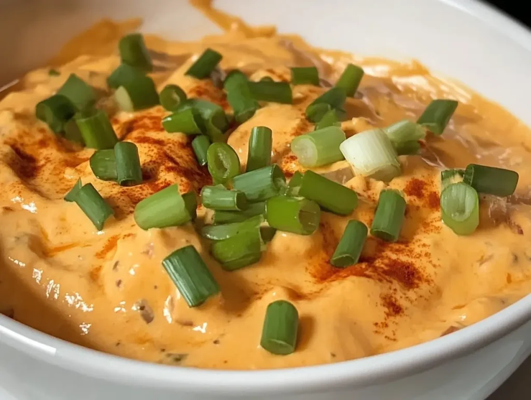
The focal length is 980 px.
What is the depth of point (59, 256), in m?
0.218
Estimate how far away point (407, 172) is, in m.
0.240
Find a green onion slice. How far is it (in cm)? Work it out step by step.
Position in the image: (191, 275)
Endpoints: (175, 250), (206, 299)
Span in the image = √((206 - 175)² + (299 - 250)²) = 58 px
Real span ≈ 1.2 cm
Depth = focal length · real span / span in the image = 980 · 1.2 / 58 = 20.3 cm
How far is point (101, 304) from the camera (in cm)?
20.6
